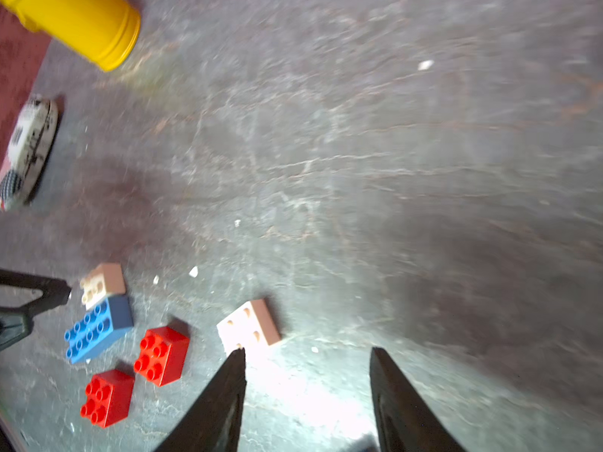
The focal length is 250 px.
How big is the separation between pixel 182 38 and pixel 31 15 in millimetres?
166

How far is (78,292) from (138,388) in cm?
14.3

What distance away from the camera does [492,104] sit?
158 mm

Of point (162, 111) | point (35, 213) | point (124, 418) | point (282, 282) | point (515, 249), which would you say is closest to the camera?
point (515, 249)

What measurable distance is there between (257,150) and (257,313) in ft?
0.42

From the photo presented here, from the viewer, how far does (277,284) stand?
19.7 cm

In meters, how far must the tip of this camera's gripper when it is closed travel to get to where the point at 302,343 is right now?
0.09

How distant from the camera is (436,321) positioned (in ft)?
0.49

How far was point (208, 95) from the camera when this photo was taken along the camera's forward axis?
0.871ft

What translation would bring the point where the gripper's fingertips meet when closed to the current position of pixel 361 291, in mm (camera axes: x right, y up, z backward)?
(39, 8, -75)

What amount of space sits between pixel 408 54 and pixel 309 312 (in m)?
0.19

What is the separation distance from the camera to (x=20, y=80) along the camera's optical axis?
477 mm

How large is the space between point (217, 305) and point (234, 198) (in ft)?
0.28

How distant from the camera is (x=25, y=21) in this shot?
11.77 inches

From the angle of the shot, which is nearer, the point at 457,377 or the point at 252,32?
the point at 457,377

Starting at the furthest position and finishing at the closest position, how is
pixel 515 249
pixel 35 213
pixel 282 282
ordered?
pixel 35 213 → pixel 282 282 → pixel 515 249

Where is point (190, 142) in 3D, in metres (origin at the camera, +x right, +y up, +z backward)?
(-0.115, 0.081, -0.264)

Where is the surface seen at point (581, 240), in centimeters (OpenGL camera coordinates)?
(14.5, -0.7, -13.1)

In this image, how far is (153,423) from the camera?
0.731 feet

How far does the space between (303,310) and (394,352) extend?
0.06 m

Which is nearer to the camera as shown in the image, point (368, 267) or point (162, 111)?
point (368, 267)

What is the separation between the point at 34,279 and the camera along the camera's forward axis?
204 mm

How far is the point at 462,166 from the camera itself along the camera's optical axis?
159 mm

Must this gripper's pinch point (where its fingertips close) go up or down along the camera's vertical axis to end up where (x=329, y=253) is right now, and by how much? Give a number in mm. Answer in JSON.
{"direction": "up", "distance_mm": 31}

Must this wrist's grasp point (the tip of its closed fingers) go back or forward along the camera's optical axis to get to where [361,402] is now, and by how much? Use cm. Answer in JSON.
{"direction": "forward", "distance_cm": 6.4}

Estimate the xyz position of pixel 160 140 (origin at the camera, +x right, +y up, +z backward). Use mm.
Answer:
(-157, 90, -285)

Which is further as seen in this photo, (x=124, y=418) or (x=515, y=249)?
(x=124, y=418)
